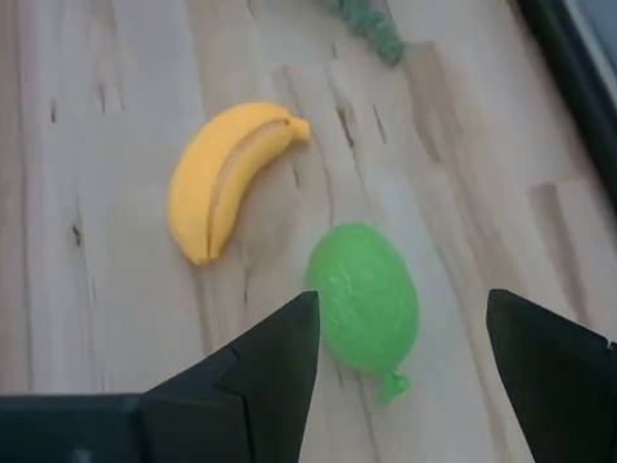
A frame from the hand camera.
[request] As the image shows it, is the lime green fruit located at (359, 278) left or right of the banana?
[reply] right
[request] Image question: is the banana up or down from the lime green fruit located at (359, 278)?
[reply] up
